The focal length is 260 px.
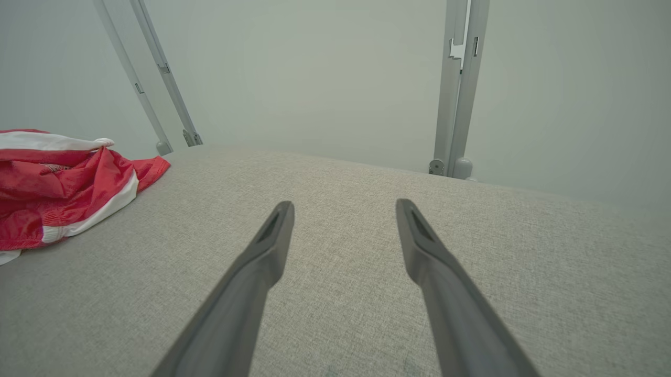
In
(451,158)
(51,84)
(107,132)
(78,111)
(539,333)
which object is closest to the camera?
(539,333)

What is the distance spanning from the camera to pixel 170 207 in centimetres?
34.6

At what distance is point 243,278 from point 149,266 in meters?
0.25

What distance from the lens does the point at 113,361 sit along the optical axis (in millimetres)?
185

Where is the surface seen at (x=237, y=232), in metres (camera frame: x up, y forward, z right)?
(-0.049, 0.282, -0.108)

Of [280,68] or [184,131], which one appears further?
[184,131]

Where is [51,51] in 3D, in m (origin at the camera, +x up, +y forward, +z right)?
(0.385, 0.667, -0.791)

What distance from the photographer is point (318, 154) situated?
819mm

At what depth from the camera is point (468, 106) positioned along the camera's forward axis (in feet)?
1.81

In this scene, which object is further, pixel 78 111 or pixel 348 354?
pixel 78 111

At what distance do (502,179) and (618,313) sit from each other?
1.596ft

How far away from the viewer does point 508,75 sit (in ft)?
1.61

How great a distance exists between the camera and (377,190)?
326mm

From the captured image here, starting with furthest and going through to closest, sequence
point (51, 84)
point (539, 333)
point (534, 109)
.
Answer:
point (51, 84) > point (534, 109) > point (539, 333)

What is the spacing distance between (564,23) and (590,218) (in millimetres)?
369

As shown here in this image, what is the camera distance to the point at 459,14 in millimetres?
472

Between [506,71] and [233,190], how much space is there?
21.30 inches

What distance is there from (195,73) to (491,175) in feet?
3.24

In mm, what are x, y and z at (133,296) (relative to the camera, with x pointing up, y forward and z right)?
(-99, 231, -185)

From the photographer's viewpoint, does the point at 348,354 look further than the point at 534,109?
No

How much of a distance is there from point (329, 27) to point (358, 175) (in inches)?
16.68

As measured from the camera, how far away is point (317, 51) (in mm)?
640

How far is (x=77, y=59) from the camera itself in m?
0.72
